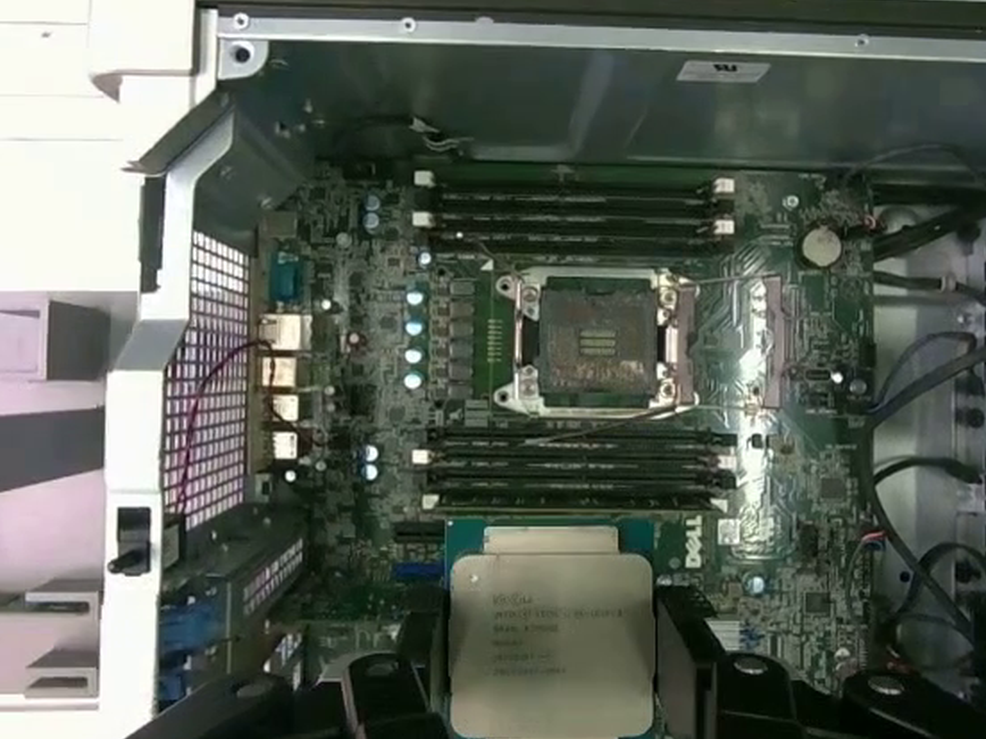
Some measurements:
Prompt: is the cpu socket thinner than 1.7 inches across
Response: no

Prompt: Estimate the camera's range to the cpu socket. Answer in inches. A rough figure will do. Tell me briefly.
Response: 14 inches from the camera.

